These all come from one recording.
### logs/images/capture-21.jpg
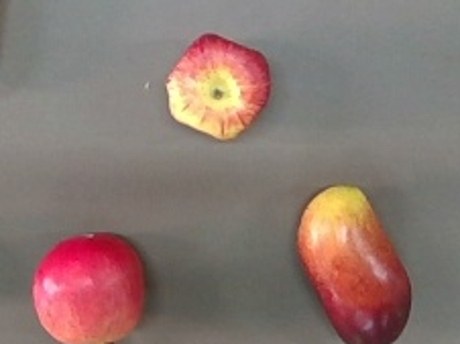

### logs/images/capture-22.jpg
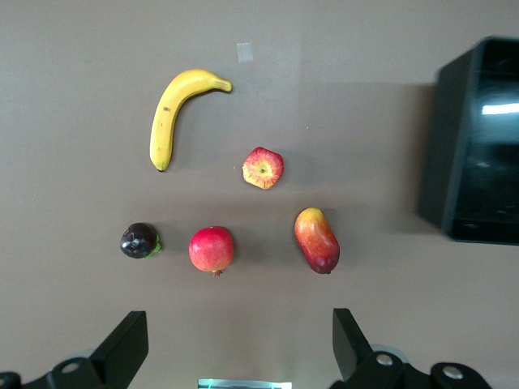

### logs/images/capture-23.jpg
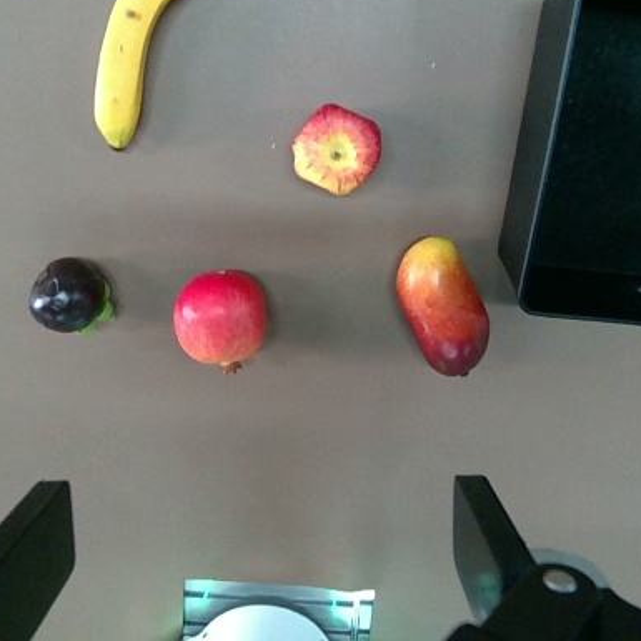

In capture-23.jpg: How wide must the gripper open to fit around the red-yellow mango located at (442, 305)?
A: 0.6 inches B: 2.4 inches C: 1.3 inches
B: 2.4 inches
